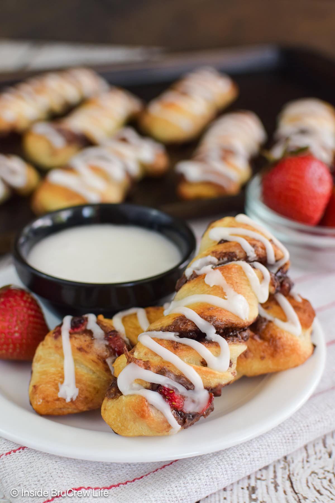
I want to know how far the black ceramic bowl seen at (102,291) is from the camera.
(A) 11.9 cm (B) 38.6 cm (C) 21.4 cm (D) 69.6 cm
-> (B) 38.6 cm
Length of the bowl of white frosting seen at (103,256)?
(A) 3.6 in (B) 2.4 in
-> (A) 3.6 in
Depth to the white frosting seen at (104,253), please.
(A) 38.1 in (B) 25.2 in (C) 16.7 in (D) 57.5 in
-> (C) 16.7 in
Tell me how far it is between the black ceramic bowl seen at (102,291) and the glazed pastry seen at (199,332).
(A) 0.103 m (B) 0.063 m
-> (B) 0.063 m
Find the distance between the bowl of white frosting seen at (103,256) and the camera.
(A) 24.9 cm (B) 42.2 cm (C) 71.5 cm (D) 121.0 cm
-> (B) 42.2 cm
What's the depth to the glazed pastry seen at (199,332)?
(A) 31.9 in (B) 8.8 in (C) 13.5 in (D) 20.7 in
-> (C) 13.5 in
